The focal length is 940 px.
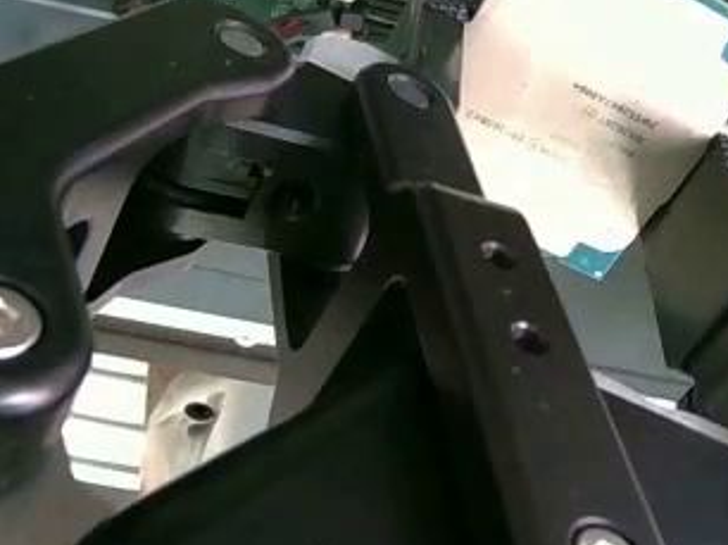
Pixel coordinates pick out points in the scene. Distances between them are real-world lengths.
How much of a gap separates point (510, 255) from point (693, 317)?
5.9 centimetres

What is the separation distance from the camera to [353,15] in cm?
31.4

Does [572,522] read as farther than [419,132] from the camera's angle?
No

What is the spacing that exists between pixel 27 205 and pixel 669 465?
0.058 m

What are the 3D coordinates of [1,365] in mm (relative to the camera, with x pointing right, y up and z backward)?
(-23, -6, -65)

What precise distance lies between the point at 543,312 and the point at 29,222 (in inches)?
1.67

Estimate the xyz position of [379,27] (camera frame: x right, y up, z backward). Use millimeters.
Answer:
(5, 87, -331)

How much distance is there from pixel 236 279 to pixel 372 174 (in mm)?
146

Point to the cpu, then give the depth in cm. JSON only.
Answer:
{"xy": [600, 94], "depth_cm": 14.0}

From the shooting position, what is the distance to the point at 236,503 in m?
0.066

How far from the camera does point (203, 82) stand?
0.098 m

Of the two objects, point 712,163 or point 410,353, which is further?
point 712,163

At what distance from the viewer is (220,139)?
0.104 meters

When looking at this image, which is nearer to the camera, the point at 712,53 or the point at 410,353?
the point at 410,353

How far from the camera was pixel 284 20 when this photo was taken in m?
0.327

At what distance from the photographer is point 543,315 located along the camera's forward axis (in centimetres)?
8.3

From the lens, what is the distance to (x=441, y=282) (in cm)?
8.2

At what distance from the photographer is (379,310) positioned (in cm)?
9.4
